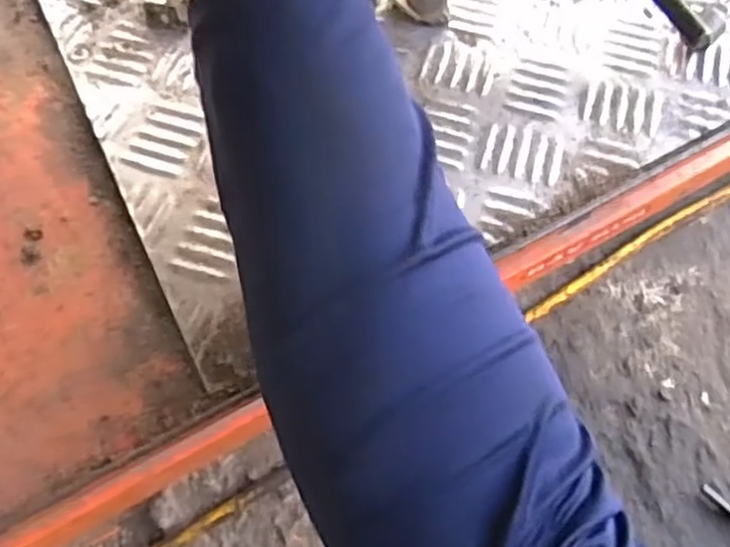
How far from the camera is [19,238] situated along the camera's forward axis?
13.06 inches

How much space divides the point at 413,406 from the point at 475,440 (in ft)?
0.073

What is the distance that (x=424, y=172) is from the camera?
23.8 centimetres

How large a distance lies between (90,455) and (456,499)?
15.2 cm

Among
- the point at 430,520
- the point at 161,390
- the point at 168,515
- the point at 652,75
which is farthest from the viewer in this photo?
the point at 168,515

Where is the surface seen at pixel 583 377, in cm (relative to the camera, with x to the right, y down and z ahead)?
(22.2, 10.3, 70.5)

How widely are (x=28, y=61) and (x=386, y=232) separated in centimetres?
24.8

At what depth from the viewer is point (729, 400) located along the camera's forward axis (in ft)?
2.242

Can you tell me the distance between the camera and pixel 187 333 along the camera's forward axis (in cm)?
30.8

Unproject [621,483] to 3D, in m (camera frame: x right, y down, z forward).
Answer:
(0.244, 0.196, 0.666)

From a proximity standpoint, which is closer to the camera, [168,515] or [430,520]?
[430,520]

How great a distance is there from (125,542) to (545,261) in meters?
0.470

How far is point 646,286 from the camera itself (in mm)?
732

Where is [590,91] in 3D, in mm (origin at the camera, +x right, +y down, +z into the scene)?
(117, -95, 346)

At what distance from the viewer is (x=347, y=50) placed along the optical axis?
0.231 m

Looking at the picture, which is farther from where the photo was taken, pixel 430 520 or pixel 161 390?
pixel 161 390

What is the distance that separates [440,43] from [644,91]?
0.362 feet

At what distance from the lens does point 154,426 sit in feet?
0.975

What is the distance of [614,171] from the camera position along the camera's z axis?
328 mm

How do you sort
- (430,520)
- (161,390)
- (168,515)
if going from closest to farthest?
(430,520)
(161,390)
(168,515)

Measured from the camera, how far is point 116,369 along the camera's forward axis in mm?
306

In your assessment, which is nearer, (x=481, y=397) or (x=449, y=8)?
(x=481, y=397)

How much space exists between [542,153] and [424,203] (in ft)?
0.417
